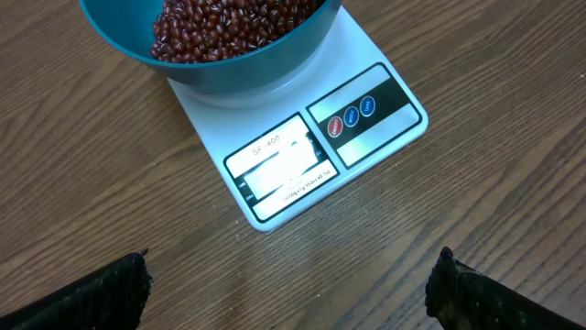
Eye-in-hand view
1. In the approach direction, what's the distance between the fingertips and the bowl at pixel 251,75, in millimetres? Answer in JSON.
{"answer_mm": 104}
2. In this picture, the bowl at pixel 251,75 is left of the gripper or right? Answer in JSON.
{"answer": "left"}
